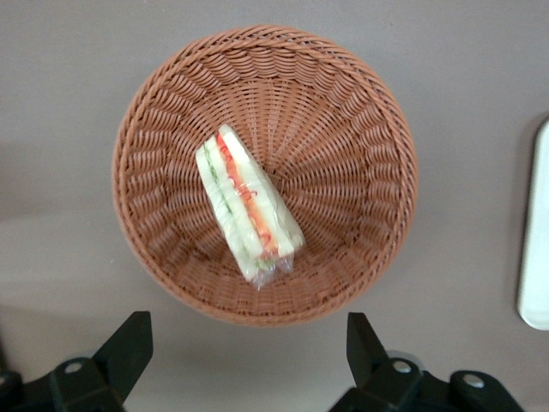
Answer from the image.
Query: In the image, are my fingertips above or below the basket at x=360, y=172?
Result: Below.
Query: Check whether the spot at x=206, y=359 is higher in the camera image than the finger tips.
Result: No.
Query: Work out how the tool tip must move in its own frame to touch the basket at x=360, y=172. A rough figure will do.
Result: Right by 10cm, up by 6cm, forward by 20cm.
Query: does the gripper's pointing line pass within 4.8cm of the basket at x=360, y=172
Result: No.
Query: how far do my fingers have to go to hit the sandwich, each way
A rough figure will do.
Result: Left by 1cm, up by 4cm, forward by 12cm.
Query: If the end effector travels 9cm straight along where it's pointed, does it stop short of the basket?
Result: Yes.
